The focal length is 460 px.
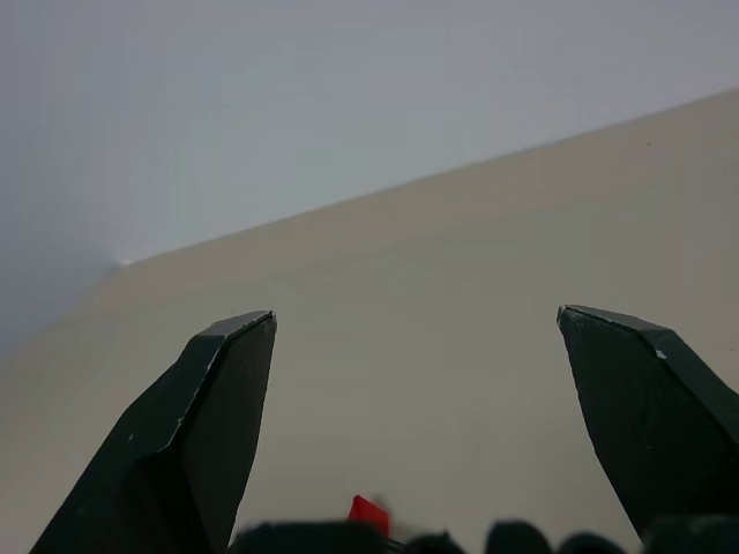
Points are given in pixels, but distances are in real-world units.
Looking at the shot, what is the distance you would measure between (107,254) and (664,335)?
97.0cm

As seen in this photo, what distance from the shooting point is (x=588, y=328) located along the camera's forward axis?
0.298ft

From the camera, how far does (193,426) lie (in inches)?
2.42

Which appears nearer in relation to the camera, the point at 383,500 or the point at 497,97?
the point at 383,500

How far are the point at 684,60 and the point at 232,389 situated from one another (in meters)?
0.655

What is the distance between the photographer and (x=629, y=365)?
0.251 feet

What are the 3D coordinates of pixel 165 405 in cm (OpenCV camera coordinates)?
(-2.7, 1.8, 6.3)

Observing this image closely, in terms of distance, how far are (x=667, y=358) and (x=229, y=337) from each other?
0.229 ft

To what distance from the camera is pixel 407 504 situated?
0.768 feet

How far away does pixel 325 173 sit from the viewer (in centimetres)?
69.2

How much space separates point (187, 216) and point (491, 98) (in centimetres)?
52.7

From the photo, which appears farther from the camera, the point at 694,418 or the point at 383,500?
the point at 383,500

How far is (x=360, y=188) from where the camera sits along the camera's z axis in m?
0.694

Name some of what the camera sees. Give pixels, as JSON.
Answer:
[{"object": "pale wall", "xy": [288, 94]}]

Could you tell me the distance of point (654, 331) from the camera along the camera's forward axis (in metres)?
0.075

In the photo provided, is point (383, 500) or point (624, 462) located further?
point (383, 500)

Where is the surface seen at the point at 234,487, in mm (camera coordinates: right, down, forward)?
(-21, 35, 75)

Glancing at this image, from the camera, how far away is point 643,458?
73 millimetres
